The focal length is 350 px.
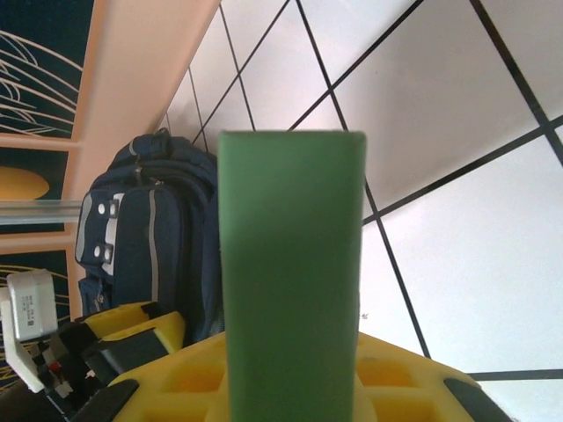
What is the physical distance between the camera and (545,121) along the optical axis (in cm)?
15.0

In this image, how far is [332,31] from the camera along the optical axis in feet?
0.822

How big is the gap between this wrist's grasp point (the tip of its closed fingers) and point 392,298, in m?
0.142

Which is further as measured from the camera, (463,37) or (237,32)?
(237,32)

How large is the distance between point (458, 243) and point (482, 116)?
66 millimetres

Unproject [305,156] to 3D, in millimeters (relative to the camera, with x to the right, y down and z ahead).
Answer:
(3, -8, 47)

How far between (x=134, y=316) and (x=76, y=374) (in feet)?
0.248

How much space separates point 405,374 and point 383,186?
167 millimetres

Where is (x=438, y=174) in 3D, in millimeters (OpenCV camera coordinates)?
(87, -22, 190)

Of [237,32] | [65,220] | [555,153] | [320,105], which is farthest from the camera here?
[65,220]

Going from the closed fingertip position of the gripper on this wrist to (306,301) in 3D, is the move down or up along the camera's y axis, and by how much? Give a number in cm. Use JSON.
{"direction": "up", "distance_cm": 2.2}

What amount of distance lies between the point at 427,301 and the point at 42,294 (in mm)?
256

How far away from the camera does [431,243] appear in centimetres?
19.5

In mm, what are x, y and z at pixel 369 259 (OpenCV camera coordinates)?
(58, 30, 231)

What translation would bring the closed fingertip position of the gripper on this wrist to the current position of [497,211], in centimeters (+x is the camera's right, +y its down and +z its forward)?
(10.3, -3.6, 7.4)

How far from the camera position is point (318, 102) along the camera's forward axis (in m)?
0.266

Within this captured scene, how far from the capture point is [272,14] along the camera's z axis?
307 millimetres

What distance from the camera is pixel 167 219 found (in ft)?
1.135

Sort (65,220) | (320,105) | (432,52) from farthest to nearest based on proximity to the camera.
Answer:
(65,220) → (320,105) → (432,52)

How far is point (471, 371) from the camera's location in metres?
0.179

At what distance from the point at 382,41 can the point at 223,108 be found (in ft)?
0.702

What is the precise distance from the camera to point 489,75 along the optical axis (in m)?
0.168

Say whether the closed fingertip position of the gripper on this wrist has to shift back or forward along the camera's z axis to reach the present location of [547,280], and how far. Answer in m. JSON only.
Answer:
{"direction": "forward", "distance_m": 0.058}

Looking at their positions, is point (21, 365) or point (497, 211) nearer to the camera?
point (497, 211)

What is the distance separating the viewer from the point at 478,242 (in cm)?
17.5

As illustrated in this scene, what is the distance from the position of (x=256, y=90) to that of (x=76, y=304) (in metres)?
0.692

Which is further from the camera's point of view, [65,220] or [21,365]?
[65,220]
